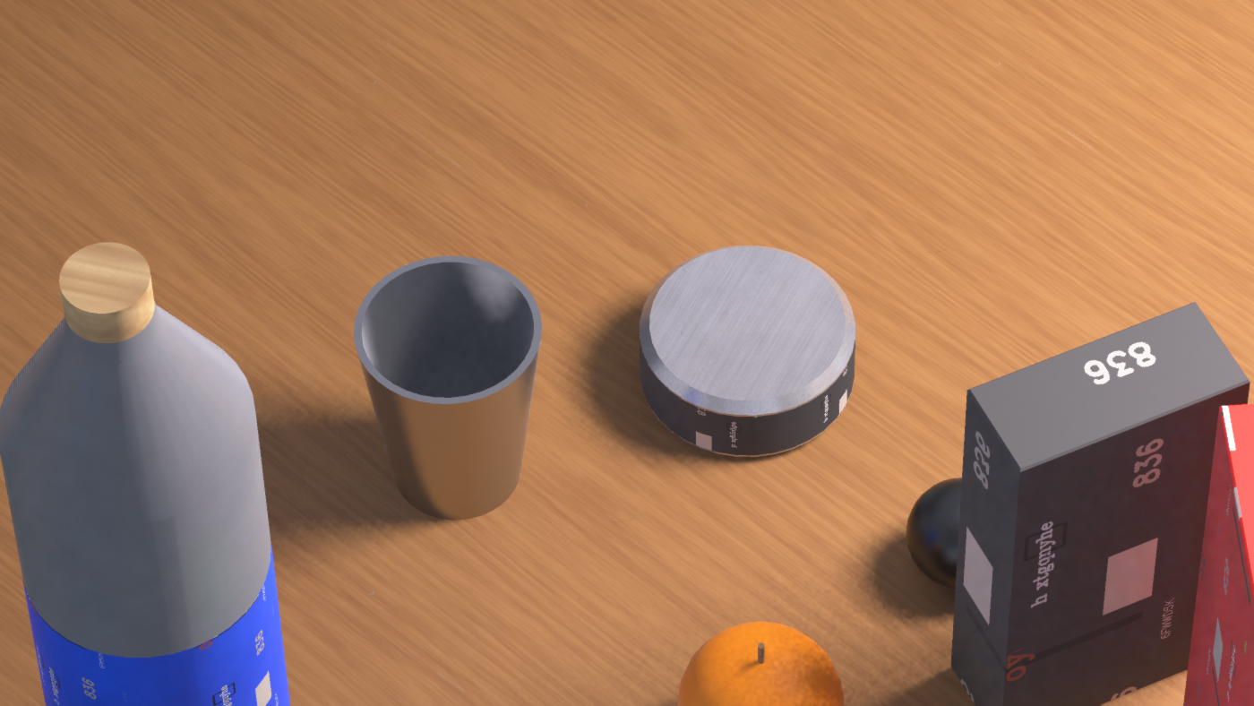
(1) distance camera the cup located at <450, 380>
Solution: 207cm
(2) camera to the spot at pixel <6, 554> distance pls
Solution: 205cm
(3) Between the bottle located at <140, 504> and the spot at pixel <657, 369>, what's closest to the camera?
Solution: the bottle located at <140, 504>
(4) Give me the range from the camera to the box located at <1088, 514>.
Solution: 189cm
